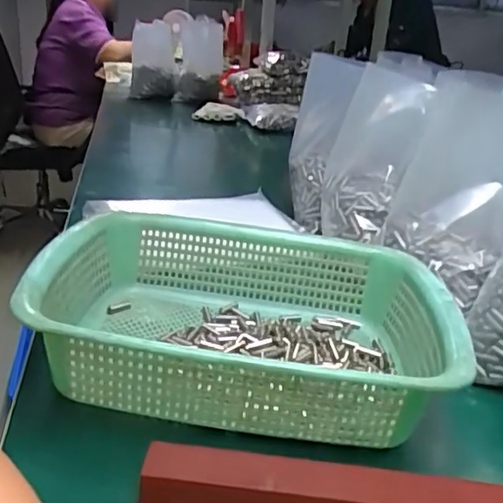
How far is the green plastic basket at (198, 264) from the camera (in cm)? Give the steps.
Edge pixels: (9, 299), (476, 367)
Real span ~ 36.0 cm
Span in pixels = sqrt((476 - 9)**2 + (367 - 299)**2) = 472 px
Focal length ~ 590 px
Distance = focal length * real span / span in pixels = 590 * 36.0 / 472 = 45.0 cm
